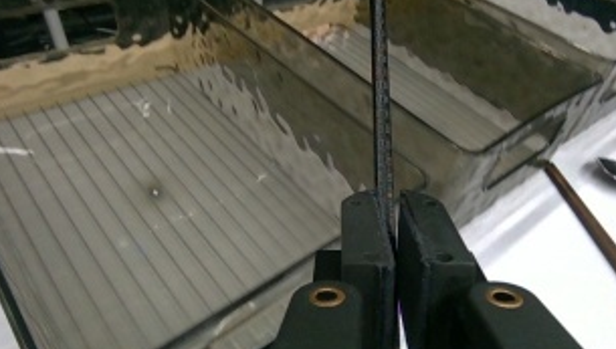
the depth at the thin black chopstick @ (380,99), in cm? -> About 14.0cm.
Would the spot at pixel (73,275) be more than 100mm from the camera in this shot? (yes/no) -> Yes
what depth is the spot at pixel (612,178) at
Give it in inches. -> The camera is 12.5in from the spot at pixel (612,178).
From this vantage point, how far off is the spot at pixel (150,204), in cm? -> It's about 26.1cm away.
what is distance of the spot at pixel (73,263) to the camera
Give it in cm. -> Looks like 23.1cm.
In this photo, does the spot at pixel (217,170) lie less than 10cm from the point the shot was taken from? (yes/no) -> No
